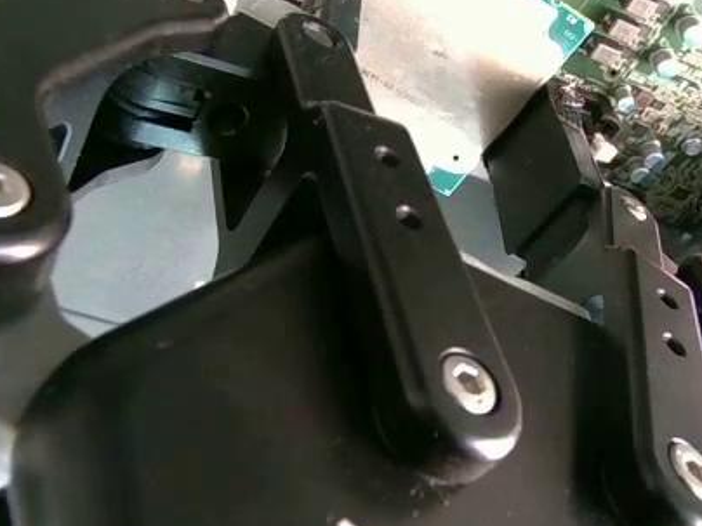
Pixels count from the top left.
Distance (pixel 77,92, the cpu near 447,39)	8.3 centimetres
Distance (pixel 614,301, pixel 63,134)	8.0 centimetres
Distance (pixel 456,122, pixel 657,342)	7.5 centimetres
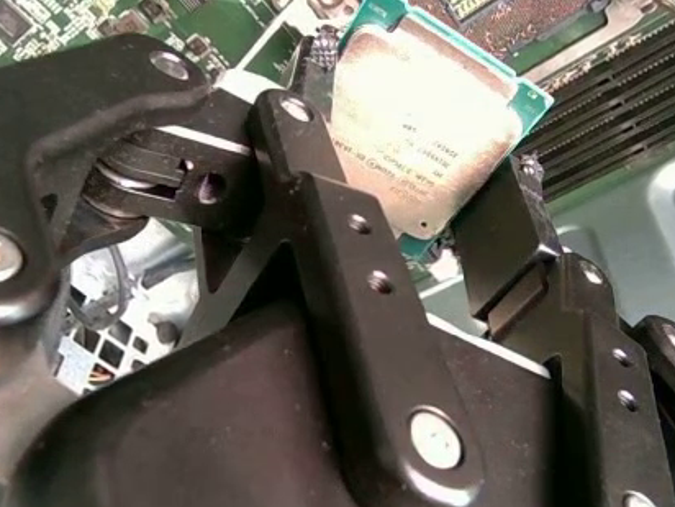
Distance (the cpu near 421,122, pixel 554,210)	11.2 centimetres
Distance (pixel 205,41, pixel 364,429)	16.3 centimetres
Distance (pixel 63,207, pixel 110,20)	12.9 centimetres
